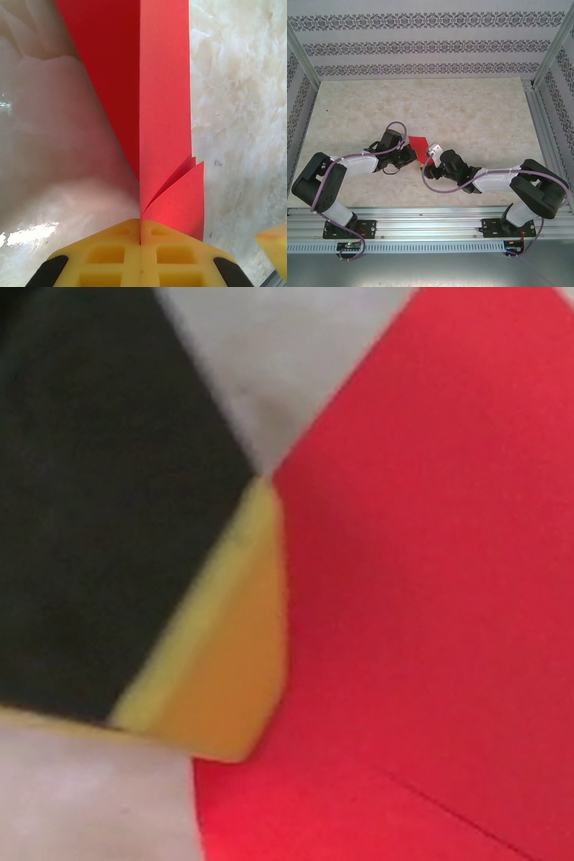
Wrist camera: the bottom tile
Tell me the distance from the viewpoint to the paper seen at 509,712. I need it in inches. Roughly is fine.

7 inches.

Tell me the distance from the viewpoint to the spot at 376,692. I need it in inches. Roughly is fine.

6 inches.

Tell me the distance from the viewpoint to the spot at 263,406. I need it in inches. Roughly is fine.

9 inches.

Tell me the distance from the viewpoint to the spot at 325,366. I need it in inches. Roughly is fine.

10 inches.

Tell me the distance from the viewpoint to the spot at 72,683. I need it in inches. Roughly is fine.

4 inches.

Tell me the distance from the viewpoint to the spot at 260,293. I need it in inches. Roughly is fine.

10 inches.

